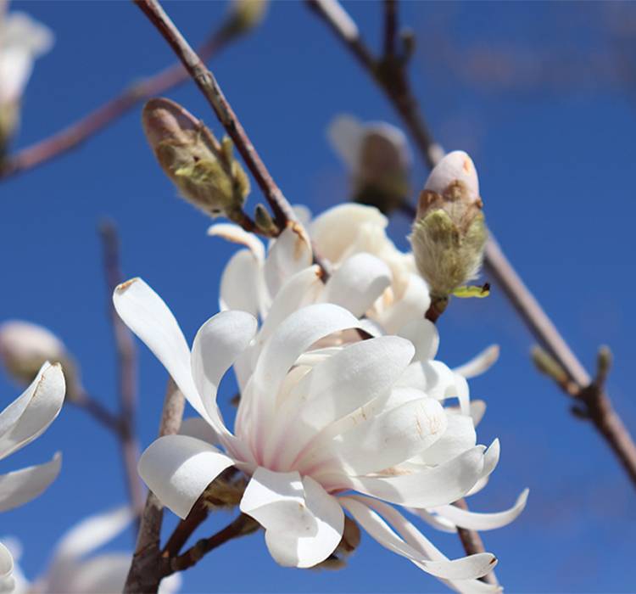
Camera distance of the curved white petal seen at (420, 483) (centimeters)? Round it. Answer: 26 cm
What's the physical length of the small leaf bud seen at (195, 159) (centimeters)? Round it. Answer: 3 cm
How big is the hairy bud sheath seen at (449, 226) along its longest side (centimeters)? Round it. Answer: 3 cm
Estimate the camera's range to the hairy bud sheath seen at (449, 226). Answer in centimeters. Round it. Answer: 30 cm
distance camera the magnolia blossom seen at (348, 261)
Answer in centimeters. Round it. Answer: 30 cm
distance from camera to the small leaf bud seen at (195, 159) (centimeters)? Round it. Answer: 30 cm
